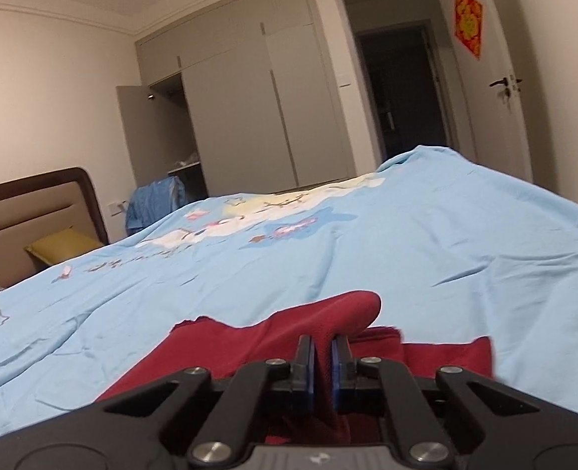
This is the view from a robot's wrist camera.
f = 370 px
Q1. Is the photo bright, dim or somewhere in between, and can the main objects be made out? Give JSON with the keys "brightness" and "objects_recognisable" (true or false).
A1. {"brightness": "somewhere in between", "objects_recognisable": true}

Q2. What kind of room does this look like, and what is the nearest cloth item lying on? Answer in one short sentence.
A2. It looks like a bedroom, and the item is lying on a bed with a light blue cover.

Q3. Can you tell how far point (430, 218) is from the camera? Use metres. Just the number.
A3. 0.60

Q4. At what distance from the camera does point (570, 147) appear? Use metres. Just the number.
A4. 1.71

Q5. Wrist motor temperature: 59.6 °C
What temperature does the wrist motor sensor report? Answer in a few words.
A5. 59.6 °C

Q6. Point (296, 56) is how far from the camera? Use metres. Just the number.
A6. 2.79

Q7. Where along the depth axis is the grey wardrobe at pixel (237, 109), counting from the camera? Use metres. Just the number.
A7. 3.03

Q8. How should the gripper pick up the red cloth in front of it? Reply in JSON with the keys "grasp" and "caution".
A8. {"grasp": "pinch a raised fold of the cloth and lift slowly", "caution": "avoid pinching the sheet underneath along with it"}

